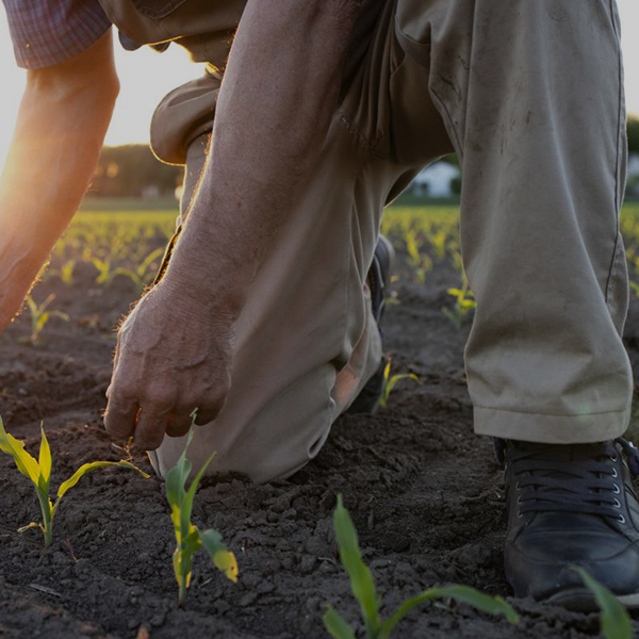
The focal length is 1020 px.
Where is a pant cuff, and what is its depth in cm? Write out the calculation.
Pixel: (550, 425)
Endpoints: (473, 423), (627, 428)
Span in the image = √((627 − 473)² + (428 − 423)²) = 154 px
Physical span ≈ 18.4 cm
Distance from the camera = focal length × physical span / span in the image = 1020 × 18.4 / 154 = 121.9 cm
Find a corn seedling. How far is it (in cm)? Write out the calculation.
Pixel: (191, 530)
Endpoints: (182, 605), (190, 433)
Span in the image = √((190 − 182)² + (605 − 433)²) = 172 px
Physical span ≈ 19.2 cm
Distance from the camera = focal length × physical span / span in the image = 1020 × 19.2 / 172 = 113.9 cm
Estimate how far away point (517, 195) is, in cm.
121.2
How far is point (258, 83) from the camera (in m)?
1.29
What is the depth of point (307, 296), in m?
1.60
